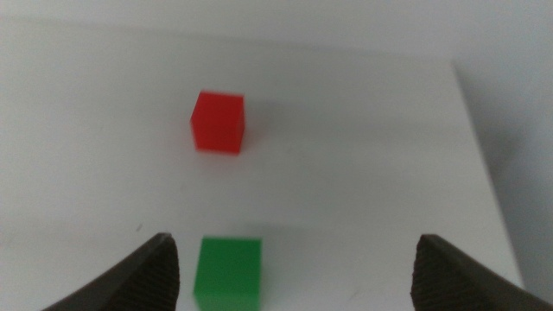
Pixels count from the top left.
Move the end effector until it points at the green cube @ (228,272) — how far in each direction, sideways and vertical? Left 4.4 centimeters, down 11.8 centimeters.
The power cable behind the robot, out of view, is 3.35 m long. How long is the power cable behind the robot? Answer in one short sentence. The power cable is 3.35 m long.
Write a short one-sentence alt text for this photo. A blurry view of two colored blocks on a pale surface, with dark gripper fingers at the bottom edge.
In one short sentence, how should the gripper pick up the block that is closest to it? Center the open fingers around the block, then close them gently on two opposite sides.
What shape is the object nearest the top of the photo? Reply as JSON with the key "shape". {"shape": "cube"}
